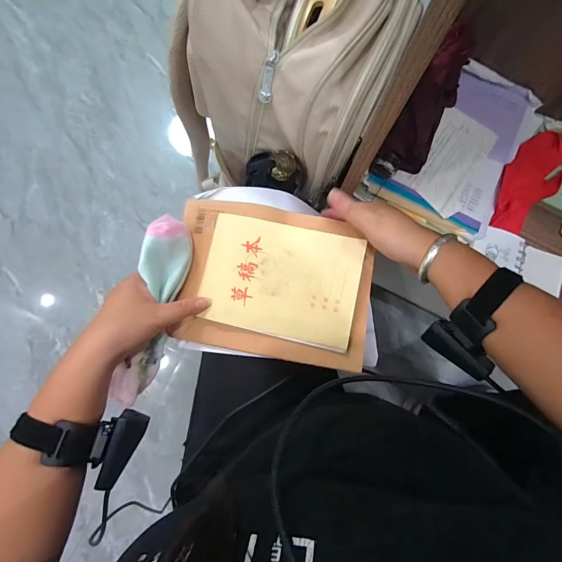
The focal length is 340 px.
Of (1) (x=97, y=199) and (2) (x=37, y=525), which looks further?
(1) (x=97, y=199)

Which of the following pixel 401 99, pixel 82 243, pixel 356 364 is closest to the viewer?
pixel 401 99

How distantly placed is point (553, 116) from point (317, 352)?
578 millimetres

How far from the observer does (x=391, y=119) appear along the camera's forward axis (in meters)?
0.289

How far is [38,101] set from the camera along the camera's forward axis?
1.006m

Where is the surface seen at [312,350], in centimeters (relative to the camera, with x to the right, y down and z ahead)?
(3.7, 8.1, 39.0)

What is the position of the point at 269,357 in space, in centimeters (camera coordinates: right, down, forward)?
(-1.3, 8.9, 39.2)

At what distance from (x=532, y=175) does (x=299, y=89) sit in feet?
1.449

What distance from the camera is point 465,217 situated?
1.682 ft

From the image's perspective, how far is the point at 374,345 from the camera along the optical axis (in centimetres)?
48.2

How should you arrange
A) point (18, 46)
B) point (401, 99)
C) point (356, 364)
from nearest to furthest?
point (401, 99) → point (356, 364) → point (18, 46)

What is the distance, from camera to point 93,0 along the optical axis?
1061mm

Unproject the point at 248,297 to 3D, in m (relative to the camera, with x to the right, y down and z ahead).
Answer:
(-0.038, 0.020, 0.397)

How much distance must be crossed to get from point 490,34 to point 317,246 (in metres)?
0.451

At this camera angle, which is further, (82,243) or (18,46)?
(18,46)

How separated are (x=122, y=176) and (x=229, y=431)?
842 mm

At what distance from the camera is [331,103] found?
0.350 meters

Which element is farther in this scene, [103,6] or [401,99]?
[103,6]

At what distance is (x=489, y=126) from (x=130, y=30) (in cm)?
112.6

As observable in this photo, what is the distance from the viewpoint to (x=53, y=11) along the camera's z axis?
1.051 meters

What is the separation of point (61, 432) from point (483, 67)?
744 millimetres

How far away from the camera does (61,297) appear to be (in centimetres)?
91.6

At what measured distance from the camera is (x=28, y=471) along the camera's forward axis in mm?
283
